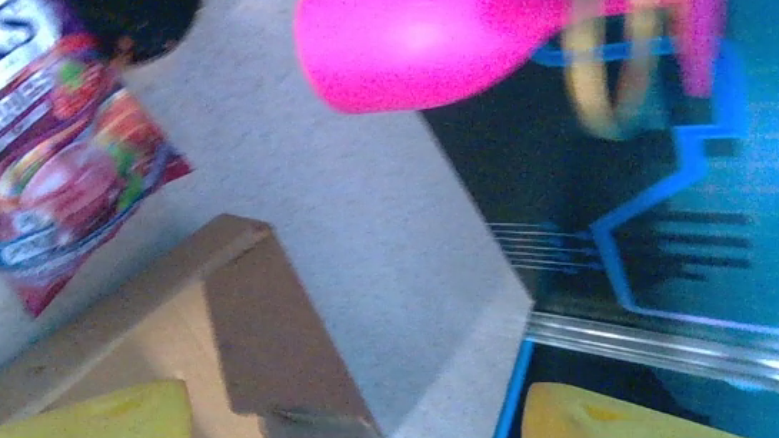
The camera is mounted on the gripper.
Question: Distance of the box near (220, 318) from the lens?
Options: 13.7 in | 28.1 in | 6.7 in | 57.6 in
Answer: 13.7 in

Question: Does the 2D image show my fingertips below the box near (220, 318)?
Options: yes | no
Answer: yes

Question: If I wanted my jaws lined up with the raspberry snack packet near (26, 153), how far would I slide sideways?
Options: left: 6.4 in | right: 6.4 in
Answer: left: 6.4 in

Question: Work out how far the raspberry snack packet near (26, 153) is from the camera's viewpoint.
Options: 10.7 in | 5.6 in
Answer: 10.7 in

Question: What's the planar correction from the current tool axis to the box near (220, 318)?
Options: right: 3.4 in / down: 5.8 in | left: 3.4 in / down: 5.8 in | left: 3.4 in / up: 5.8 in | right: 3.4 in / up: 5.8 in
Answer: left: 3.4 in / down: 5.8 in

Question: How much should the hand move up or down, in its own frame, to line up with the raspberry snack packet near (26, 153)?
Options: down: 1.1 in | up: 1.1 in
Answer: down: 1.1 in

